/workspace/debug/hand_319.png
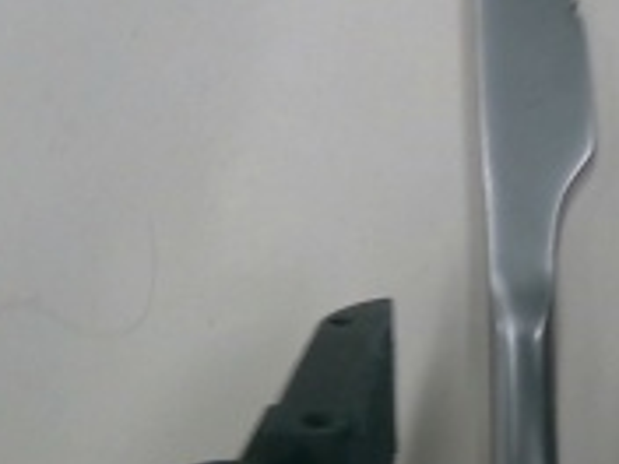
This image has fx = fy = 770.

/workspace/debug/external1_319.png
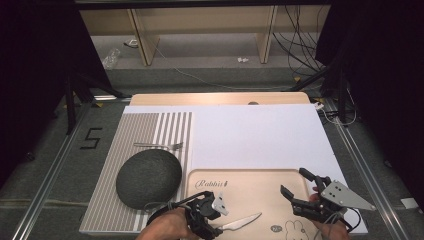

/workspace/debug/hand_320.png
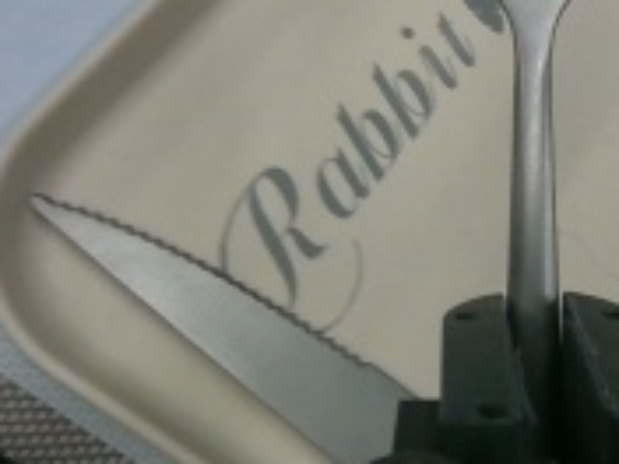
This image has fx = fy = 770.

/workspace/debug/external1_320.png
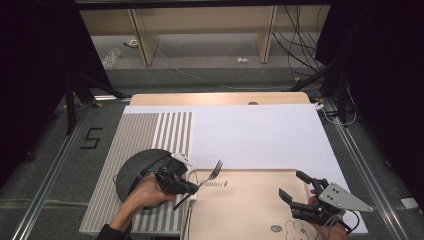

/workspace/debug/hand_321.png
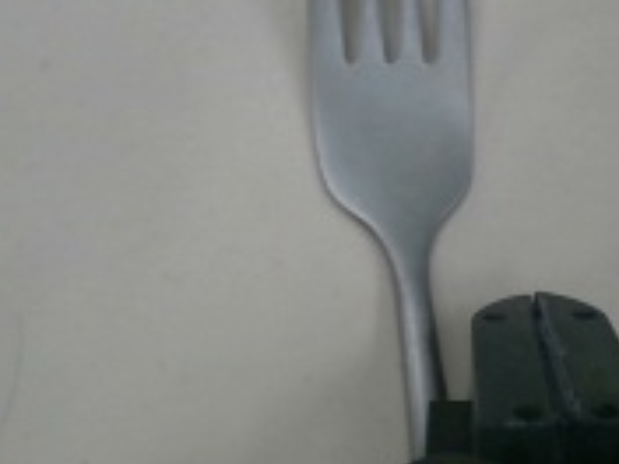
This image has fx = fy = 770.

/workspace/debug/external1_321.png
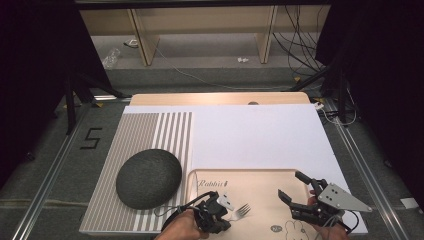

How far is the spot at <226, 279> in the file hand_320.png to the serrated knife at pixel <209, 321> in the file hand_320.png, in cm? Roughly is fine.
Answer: 1 cm
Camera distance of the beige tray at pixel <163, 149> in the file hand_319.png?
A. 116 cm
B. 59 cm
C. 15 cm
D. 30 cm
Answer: C.
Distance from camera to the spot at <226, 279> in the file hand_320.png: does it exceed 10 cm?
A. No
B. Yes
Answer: B.
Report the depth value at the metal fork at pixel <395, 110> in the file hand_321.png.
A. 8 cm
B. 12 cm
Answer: B.
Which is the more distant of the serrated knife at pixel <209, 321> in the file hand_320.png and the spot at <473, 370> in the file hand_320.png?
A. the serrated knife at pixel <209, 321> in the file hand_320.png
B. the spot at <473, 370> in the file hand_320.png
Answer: A.
